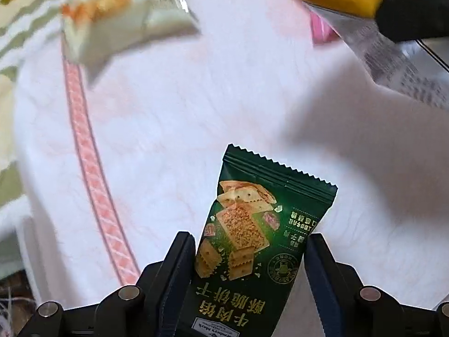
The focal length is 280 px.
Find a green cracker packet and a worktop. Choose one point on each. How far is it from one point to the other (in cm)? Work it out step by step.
Green cracker packet: pixel (255, 255), depth ≈ 11.3 cm
Worktop: pixel (388, 172), depth ≈ 19.7 cm
Gap in the image plane ≈ 10.8 cm
Depth gap = 19.7 - 11.3 = 8.4 cm
Straight-line distance = √(gap in the image plane² + depth gap²) = √(10.8² + 8.4²) = 13.7 cm
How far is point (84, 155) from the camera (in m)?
0.197
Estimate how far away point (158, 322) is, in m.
0.068
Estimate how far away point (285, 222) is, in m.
0.115
